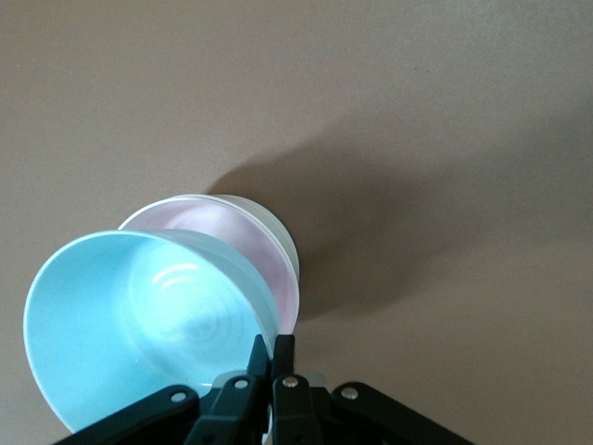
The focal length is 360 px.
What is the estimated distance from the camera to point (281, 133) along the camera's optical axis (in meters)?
0.229

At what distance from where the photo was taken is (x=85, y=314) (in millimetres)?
181

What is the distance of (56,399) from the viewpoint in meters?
0.164

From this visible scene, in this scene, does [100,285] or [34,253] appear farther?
[34,253]

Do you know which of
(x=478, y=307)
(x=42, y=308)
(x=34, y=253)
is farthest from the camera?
(x=34, y=253)

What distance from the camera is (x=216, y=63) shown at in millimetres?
226

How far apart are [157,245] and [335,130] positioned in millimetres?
123

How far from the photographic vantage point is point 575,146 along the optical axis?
0.617 feet

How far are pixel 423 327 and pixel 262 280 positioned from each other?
13.0 cm

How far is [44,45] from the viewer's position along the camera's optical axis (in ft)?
0.797

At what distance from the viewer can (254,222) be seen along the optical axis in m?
0.222

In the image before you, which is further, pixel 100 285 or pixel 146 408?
pixel 100 285

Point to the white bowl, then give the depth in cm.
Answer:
(283,243), 22.5 cm

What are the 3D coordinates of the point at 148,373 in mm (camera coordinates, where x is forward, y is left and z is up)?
(192, 81, -81)

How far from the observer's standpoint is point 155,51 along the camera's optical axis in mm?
229

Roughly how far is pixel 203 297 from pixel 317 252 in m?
0.084

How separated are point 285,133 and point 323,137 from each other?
0.025 metres

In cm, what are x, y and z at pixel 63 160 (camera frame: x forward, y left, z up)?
(26.3, 17.4, 4.7)

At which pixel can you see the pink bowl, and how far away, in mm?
(245, 237), 228 mm
